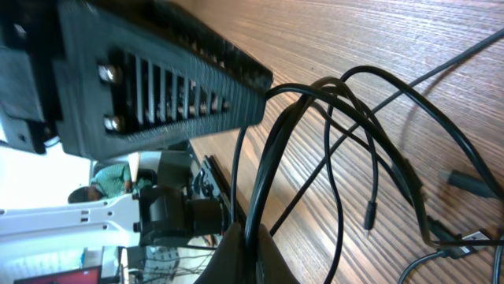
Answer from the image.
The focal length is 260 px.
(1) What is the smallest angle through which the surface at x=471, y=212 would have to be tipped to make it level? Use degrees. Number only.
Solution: 0
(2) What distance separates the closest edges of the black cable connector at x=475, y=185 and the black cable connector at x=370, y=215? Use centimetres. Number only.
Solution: 6
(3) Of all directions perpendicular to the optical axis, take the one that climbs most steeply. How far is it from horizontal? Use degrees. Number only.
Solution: 57
